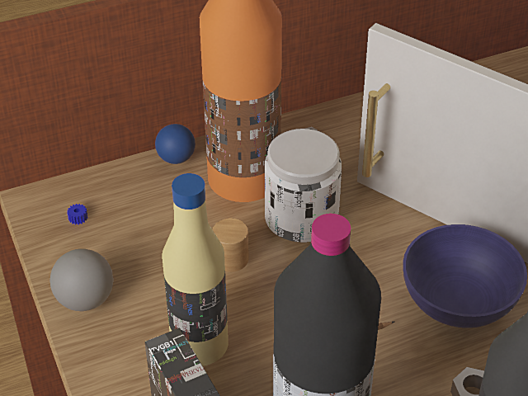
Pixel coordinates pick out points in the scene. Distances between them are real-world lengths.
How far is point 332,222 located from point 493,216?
0.422 meters

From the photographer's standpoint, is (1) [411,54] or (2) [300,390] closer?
(2) [300,390]

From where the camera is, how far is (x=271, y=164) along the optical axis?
1.209m

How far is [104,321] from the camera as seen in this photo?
3.892ft

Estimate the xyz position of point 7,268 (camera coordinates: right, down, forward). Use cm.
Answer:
(-36.6, 10.1, 158.3)

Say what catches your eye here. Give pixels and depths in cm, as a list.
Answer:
- bottle [195,273]: 104.5 cm
- cylinder [233,242]: 120.4 cm

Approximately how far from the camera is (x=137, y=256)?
4.108ft

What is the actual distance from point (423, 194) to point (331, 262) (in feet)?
1.447

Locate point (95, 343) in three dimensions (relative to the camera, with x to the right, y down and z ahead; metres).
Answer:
(-0.177, 0.153, 1.165)

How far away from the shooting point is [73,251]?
1.174 metres

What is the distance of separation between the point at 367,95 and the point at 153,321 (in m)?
0.343

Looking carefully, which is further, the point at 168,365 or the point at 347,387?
the point at 168,365

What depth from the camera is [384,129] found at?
125.1 centimetres

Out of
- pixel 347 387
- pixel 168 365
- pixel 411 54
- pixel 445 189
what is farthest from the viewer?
pixel 445 189

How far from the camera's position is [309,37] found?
1.520 meters

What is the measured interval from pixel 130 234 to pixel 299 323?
43.9 centimetres

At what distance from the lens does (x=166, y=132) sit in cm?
133.3

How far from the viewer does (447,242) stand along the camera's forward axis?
1222mm
